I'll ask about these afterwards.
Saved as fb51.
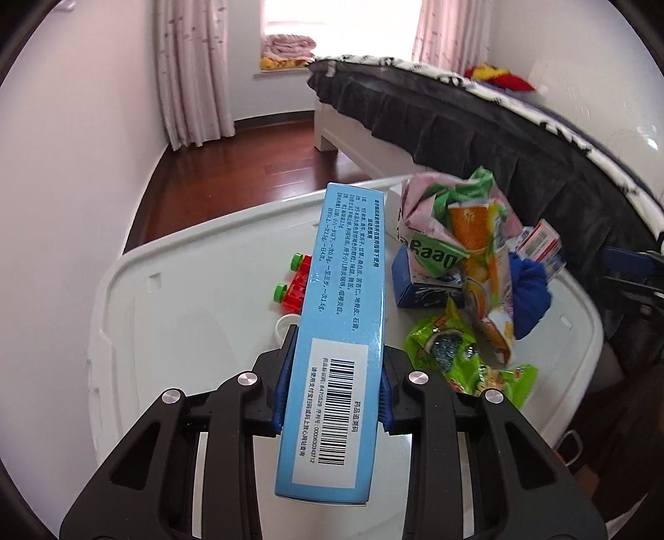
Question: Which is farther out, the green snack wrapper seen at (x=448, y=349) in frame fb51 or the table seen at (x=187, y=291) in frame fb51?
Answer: table

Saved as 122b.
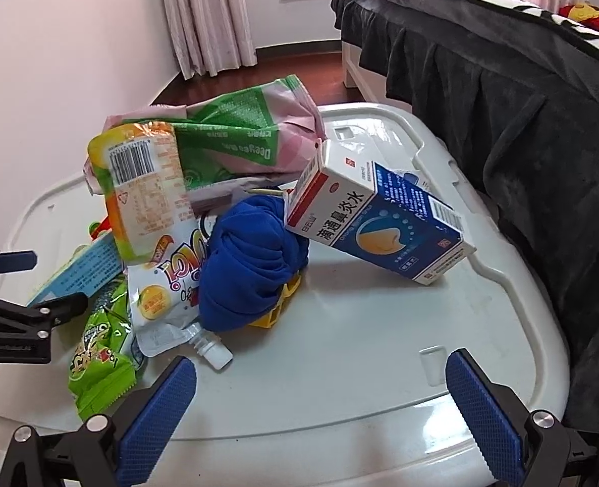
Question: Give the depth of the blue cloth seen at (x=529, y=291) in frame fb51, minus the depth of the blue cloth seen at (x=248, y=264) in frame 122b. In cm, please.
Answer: 3.1

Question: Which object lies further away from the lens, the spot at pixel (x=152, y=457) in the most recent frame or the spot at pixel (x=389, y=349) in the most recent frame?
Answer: spot at pixel (x=389, y=349) in the most recent frame

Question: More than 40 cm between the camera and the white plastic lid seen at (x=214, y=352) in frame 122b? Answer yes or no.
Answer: no

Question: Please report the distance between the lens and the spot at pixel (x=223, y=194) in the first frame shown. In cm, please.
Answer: 101.1

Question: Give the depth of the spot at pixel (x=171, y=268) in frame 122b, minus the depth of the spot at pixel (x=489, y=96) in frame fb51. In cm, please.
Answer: -19.5

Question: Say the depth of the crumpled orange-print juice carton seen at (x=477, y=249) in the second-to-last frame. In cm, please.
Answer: 16.5

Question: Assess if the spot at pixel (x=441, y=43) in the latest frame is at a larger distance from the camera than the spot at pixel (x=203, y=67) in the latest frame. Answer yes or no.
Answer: no

